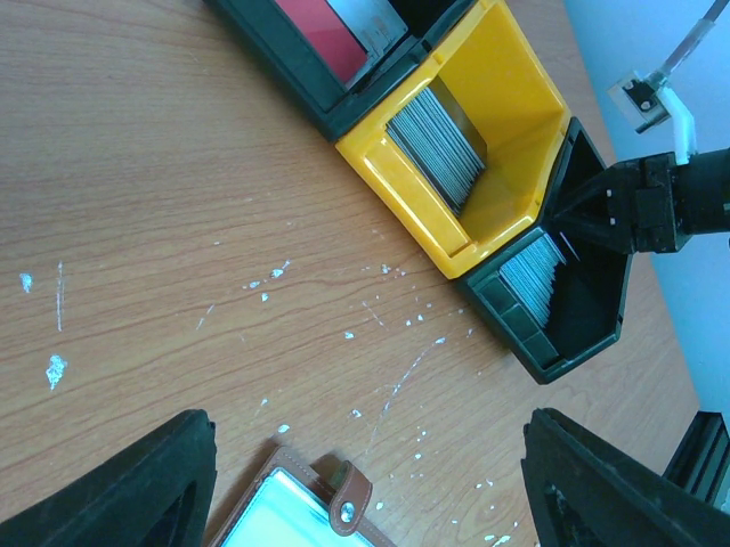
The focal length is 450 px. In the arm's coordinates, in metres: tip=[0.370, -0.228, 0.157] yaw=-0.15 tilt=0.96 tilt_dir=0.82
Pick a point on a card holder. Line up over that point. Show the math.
Card holder: at (343, 496)
Spot straight below the gripper: (170, 426)
Error right in the picture ≈ 0.085 m
Error up in the picture ≈ -0.035 m
Picture right, in the arm's axes = (cos(yaw), sin(yaw)) = (cos(-0.15), sin(-0.15)) = (0.989, -0.149)
Picture up, in the arm's axes = (-sin(yaw), cos(yaw)) = (0.149, 0.989)
Move = error right × picture right + error up × picture up = 0.085 × (0.989, -0.149) + (-0.035) × (0.149, 0.989) = (0.079, -0.047) m
New position = tip + move = (0.370, -0.228) + (0.079, -0.047) = (0.449, -0.275) m
Distance to move = √(0.079² + (-0.047)²) = 0.092 m
Lined up to begin with (within 0.02 m)? 0.092 ≥ 0.02, so no
